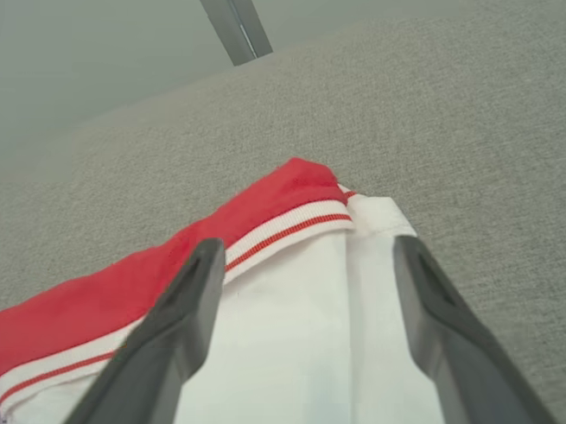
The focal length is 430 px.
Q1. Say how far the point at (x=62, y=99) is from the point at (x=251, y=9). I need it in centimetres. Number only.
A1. 39.5

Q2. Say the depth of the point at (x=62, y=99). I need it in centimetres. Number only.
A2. 79.3

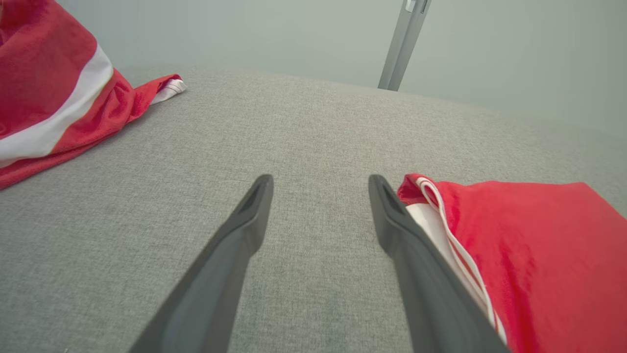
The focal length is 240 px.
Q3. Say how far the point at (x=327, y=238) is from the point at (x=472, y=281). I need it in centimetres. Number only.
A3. 9.4

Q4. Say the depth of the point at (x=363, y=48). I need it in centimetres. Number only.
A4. 66.2

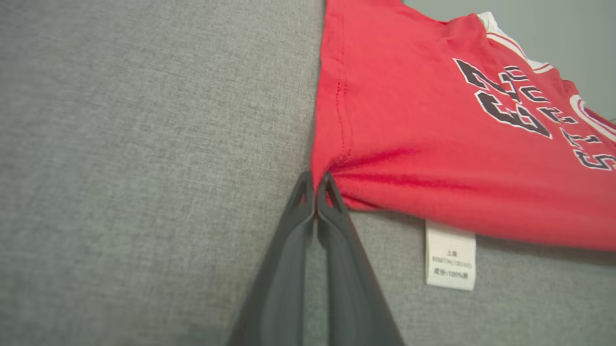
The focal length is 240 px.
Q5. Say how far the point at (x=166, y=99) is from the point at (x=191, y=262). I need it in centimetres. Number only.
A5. 7.5

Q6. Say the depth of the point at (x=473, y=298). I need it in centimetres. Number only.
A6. 10.7

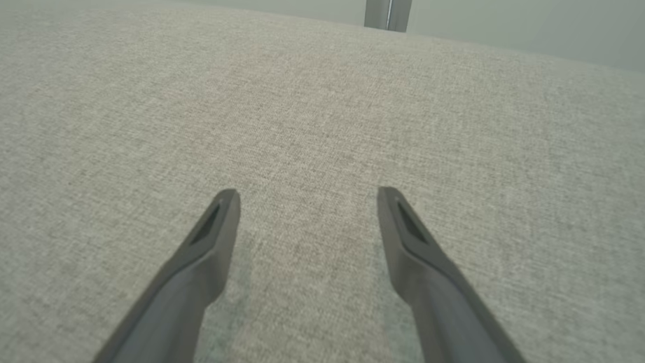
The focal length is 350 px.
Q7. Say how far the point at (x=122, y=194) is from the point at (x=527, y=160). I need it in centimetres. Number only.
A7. 17.0

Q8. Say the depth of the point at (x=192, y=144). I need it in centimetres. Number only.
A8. 15.3

